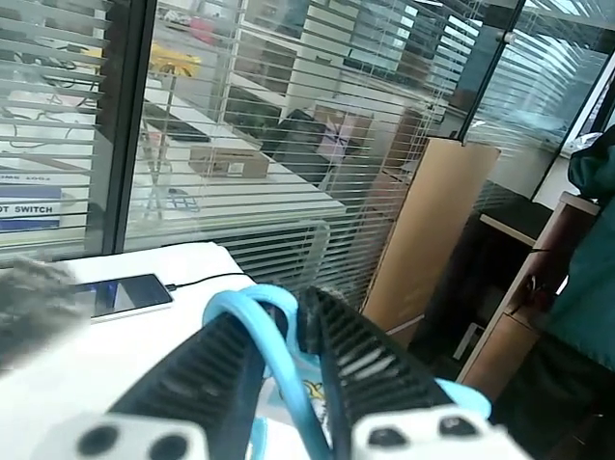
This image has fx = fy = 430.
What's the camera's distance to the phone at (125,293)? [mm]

640 mm

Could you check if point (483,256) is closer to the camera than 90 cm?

no

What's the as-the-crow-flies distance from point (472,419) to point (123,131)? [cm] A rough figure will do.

69 cm

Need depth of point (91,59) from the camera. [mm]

620 mm

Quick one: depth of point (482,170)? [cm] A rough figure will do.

147 cm

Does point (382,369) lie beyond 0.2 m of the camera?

no

